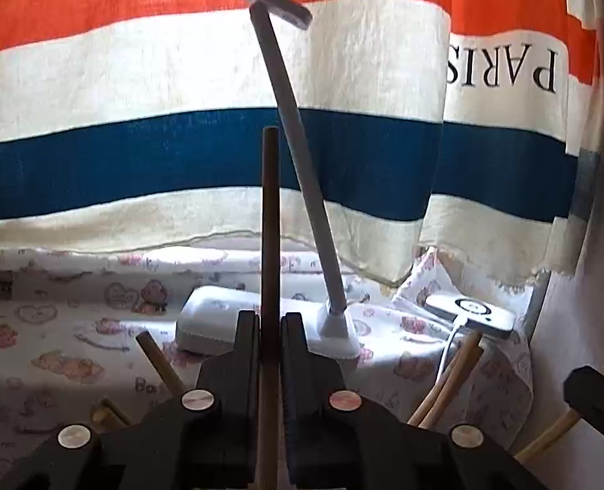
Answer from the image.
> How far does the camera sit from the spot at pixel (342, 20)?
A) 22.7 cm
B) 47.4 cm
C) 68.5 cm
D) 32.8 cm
A
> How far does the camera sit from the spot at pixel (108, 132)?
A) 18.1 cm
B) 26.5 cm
B
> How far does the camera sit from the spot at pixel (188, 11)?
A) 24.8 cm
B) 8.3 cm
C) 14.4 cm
A
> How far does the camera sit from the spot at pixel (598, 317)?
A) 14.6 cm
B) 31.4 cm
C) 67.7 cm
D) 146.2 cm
B
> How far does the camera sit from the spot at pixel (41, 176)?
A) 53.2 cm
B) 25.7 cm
B
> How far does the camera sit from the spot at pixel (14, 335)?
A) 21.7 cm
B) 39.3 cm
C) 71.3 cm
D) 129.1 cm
A
